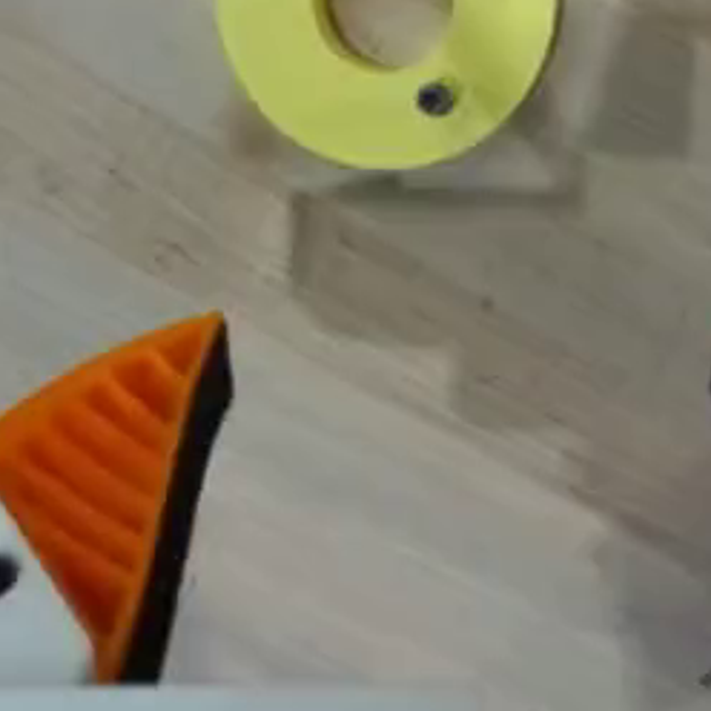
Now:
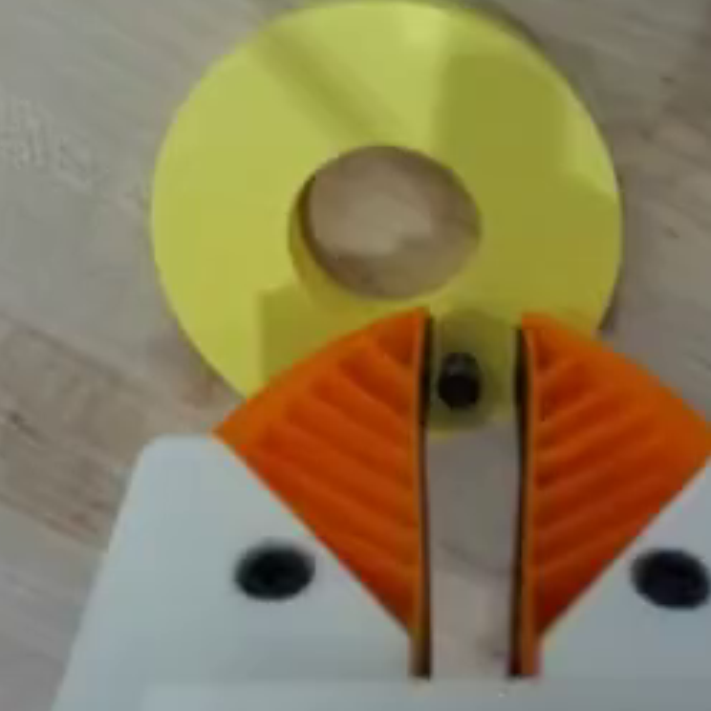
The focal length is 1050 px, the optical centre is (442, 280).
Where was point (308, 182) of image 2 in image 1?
out of view
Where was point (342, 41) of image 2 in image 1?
out of view
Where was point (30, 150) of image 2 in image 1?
out of view
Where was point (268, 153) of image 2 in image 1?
out of view
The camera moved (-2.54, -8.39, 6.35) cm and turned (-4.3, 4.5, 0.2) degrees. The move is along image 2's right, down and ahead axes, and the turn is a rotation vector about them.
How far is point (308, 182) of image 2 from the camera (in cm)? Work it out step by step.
Match in image 1: out of view, so can't triangulate
Depth by eye ~ 19.9 cm
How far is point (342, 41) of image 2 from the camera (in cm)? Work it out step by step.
Match in image 1: out of view, so can't triangulate
Depth by eye ~ 18.2 cm
